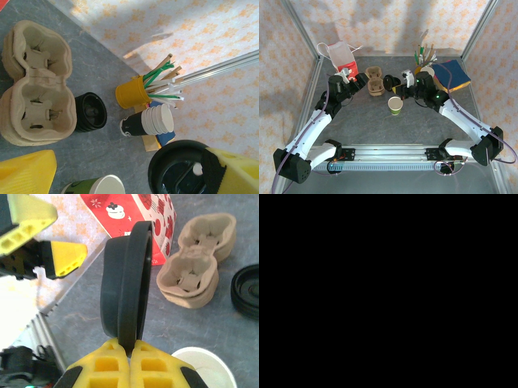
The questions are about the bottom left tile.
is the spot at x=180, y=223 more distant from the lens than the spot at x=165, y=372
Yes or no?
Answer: Yes.
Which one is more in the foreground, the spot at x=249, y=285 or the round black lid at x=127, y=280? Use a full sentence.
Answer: Comparing the spot at x=249, y=285 with the round black lid at x=127, y=280, the nearer to the camera is the round black lid at x=127, y=280.
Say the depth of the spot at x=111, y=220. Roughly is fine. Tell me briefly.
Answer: The spot at x=111, y=220 is at a depth of 36 centimeters.
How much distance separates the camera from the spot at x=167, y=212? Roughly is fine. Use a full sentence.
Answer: From the viewpoint of this photo, the spot at x=167, y=212 is 43 centimeters away.
